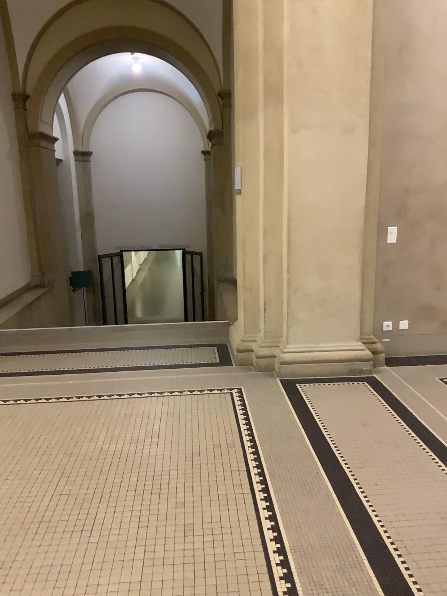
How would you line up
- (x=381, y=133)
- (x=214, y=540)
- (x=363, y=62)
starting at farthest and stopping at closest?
1. (x=381, y=133)
2. (x=363, y=62)
3. (x=214, y=540)

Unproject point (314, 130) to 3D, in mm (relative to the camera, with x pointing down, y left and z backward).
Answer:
(-1284, -731, -3951)

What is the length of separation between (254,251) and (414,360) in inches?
73.3

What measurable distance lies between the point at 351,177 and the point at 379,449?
217 cm

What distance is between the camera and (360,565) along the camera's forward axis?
83.1 inches

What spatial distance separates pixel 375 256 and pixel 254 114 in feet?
5.34

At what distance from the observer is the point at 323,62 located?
3.85 m

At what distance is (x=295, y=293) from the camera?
422cm

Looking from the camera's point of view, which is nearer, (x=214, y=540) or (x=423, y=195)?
(x=214, y=540)

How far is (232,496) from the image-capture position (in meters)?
2.62

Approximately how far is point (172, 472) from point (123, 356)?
206 cm

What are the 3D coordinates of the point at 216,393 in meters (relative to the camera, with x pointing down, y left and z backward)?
(0.82, 0.05, -3.99)

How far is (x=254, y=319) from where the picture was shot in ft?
15.0

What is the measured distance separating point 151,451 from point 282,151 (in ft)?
8.27

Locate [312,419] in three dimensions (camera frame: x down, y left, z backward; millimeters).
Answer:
(897, -628, -3482)

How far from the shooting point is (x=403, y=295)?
15.4 feet

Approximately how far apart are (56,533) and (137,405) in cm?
145

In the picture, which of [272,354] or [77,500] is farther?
[272,354]

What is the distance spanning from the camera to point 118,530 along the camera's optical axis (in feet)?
7.75

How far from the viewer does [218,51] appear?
466 centimetres

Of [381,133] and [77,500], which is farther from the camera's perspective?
[381,133]

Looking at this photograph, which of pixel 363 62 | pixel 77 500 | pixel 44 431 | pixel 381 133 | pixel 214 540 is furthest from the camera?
pixel 381 133

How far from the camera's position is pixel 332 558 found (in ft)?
7.06
